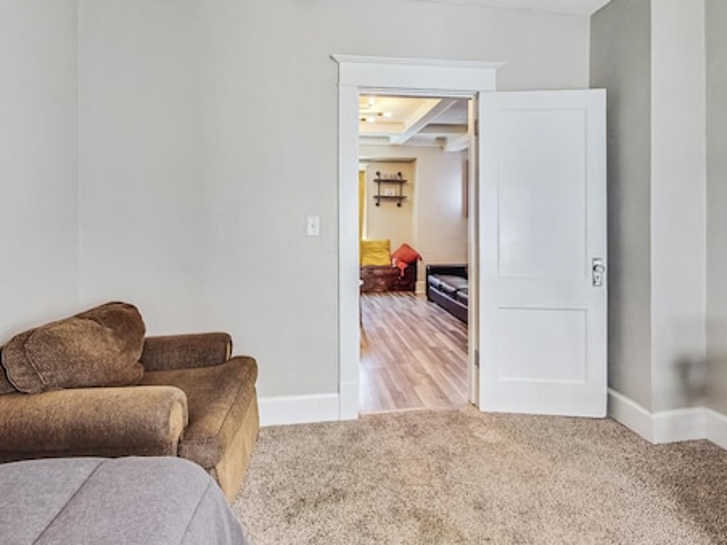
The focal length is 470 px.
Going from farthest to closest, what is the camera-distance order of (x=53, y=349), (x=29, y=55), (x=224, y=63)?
(x=224, y=63), (x=29, y=55), (x=53, y=349)

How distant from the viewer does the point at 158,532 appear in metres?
0.91

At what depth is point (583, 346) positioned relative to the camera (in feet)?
9.30

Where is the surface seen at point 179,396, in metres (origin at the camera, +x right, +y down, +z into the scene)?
(-0.65, 0.44, 1.74)

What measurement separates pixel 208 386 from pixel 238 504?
505mm

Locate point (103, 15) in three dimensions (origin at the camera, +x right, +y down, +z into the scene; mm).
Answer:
(-1413, -1411, 2621)

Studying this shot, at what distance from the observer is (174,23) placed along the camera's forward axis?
2.67 meters

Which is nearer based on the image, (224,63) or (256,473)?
(256,473)

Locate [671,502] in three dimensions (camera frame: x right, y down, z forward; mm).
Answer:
(1291, 960, 1940)

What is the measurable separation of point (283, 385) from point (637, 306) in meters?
2.11

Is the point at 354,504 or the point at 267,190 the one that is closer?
the point at 354,504

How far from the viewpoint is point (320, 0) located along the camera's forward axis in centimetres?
276

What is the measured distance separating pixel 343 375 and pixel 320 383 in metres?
0.14

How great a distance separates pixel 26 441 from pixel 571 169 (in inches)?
114

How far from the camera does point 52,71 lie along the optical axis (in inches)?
93.7

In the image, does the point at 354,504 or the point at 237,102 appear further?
the point at 237,102

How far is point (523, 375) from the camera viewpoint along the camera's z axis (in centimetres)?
293

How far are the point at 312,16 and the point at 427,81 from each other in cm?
77

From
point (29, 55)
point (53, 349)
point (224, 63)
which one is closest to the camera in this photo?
point (53, 349)

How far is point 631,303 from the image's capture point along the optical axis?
2674 millimetres

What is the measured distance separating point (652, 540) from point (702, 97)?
2.22 meters

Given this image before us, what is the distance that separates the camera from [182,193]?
8.95 feet

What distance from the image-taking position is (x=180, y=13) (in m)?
2.67
